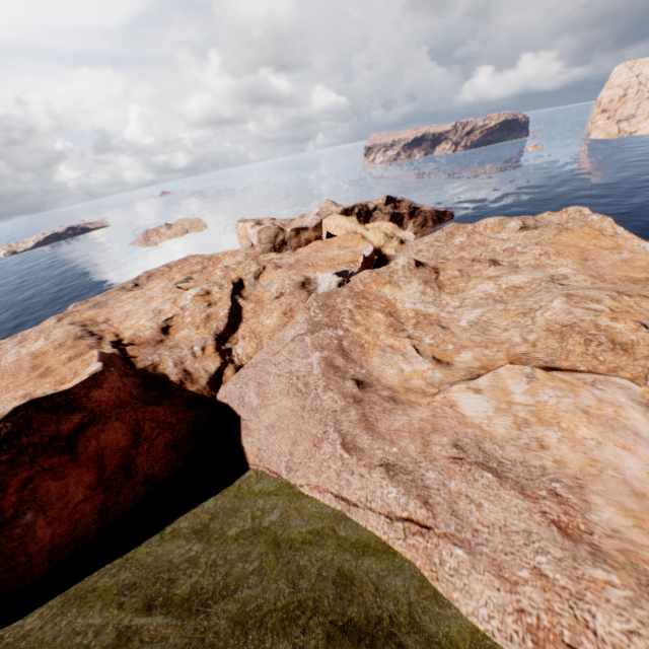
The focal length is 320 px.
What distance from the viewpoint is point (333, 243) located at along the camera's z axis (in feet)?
184

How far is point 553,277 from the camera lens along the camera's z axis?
29422 mm

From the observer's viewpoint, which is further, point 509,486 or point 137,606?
point 509,486

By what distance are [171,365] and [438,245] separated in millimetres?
37897

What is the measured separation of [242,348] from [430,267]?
75.8 ft

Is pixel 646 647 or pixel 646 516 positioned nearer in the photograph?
pixel 646 647

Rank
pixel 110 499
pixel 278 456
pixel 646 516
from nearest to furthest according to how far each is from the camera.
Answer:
pixel 646 516, pixel 110 499, pixel 278 456

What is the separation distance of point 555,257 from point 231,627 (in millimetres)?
37498

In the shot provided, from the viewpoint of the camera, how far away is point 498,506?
13.2m

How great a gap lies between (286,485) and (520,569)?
11199 mm

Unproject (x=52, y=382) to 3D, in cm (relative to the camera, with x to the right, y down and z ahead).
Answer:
(-1742, 373, 2077)

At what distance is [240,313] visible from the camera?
38.3 metres

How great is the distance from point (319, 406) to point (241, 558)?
371 inches

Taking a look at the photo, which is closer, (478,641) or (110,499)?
(478,641)

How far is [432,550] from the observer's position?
12.8 metres

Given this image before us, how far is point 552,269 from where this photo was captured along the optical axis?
31078 mm

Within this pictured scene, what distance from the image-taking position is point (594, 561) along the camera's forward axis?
425 inches

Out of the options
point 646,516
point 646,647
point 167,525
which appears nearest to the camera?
point 646,647

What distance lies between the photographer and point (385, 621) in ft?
35.7

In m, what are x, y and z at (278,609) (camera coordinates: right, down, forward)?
(-1.52, 9.42, 10.71)

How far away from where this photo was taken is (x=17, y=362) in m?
29.2

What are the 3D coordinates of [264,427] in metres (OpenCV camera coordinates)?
(-4.21, 7.19, 22.66)

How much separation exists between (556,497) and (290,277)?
3163cm
